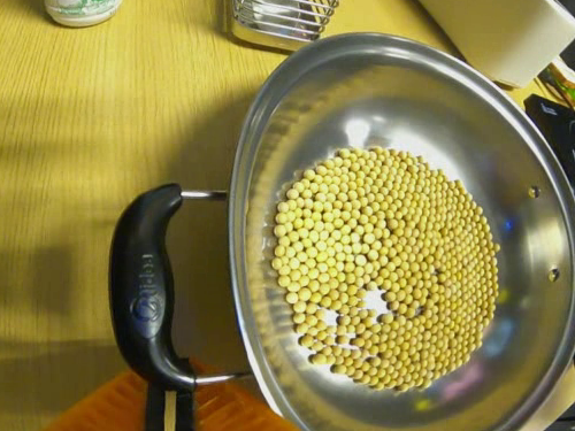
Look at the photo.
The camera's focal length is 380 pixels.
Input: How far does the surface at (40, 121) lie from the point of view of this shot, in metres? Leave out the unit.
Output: 0.184
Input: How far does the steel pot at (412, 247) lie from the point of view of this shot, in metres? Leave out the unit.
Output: 0.237
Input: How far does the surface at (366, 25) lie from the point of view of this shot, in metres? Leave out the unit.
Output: 0.371
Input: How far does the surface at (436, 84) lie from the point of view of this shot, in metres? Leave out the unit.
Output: 0.233
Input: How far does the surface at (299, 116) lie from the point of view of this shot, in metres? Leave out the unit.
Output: 0.205
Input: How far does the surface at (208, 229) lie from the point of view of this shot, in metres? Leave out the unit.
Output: 0.204
